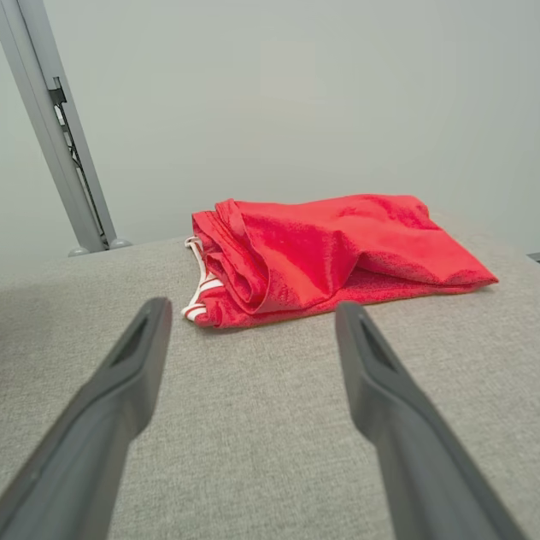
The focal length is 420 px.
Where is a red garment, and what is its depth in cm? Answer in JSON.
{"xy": [357, 248], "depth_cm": 27.6}
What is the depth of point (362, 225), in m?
0.313
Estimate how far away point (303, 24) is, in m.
0.578
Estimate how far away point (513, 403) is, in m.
0.211
